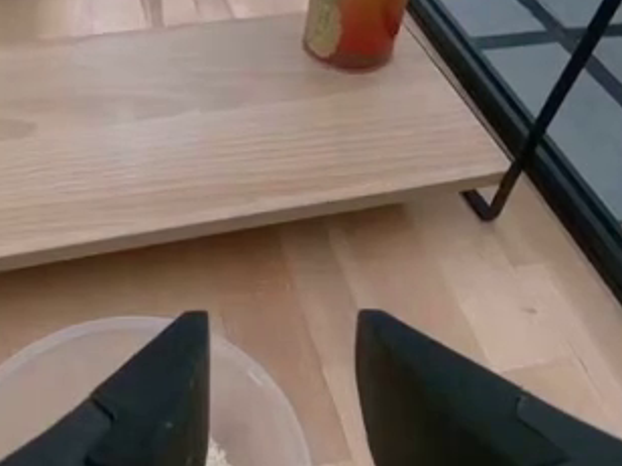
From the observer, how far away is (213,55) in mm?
468

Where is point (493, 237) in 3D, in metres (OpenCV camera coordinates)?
(0.119, 0.003, 0.450)

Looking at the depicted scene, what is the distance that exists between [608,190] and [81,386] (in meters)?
1.803

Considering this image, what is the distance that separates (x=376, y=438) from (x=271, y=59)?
40.4 cm

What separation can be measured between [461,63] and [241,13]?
0.200m

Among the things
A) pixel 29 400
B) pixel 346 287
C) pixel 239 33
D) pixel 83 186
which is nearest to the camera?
pixel 29 400

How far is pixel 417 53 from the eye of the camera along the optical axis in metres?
0.502

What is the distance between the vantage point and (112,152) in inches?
15.39

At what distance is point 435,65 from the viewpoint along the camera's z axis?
491mm

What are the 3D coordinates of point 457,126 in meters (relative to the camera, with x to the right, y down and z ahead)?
(0.095, -0.071, 0.449)

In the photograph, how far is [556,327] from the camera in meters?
0.407

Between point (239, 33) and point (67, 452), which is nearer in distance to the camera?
point (67, 452)

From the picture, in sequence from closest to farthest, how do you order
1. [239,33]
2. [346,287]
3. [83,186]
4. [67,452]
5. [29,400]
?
[67,452] < [29,400] < [83,186] < [346,287] < [239,33]

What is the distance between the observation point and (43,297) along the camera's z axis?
36.9cm

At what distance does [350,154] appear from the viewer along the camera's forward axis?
0.418 metres

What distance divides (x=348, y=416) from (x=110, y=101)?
24.8 centimetres

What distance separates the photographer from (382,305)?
1.315ft

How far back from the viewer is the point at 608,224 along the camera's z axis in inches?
17.46

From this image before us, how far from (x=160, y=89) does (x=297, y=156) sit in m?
0.108

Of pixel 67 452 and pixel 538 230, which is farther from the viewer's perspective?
pixel 538 230

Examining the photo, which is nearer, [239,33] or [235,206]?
[235,206]

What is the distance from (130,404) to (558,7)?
9.080ft

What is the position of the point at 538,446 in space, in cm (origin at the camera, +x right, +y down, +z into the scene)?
(2.2, 2.1, 6.7)
